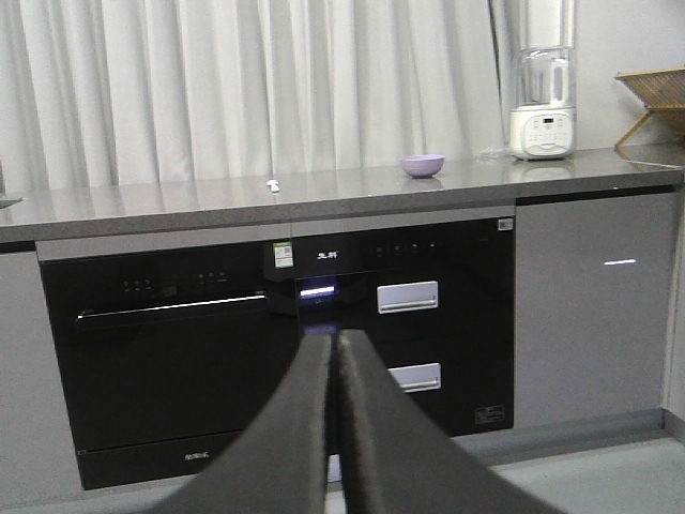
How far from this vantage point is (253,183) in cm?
165.7

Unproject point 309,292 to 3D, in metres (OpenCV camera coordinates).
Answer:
(-0.057, 0.150, 1.350)

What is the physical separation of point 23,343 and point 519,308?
1.25 meters

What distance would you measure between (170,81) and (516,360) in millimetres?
1401

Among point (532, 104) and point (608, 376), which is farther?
point (532, 104)

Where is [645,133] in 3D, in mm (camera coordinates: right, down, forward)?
(1199, -387, 2036)

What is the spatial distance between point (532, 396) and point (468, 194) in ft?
2.08

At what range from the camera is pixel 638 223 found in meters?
1.43

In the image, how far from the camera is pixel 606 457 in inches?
60.87

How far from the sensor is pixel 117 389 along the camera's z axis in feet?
4.31

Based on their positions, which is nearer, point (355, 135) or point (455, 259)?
point (455, 259)

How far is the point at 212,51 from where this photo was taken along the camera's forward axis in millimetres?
1804

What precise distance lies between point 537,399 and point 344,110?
1.12 m

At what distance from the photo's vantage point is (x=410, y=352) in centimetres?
143.2

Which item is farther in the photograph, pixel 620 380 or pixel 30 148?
pixel 30 148

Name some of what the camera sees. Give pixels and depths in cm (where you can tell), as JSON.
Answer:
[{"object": "small pale spoon", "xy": [275, 185], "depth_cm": 152.9}, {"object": "white blender", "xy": [543, 90], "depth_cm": 178.7}, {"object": "lavender bowl", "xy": [423, 165], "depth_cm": 151.6}, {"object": "grey countertop", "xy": [162, 202]}]

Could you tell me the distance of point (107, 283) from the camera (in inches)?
49.68

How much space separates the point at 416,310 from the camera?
1406 mm
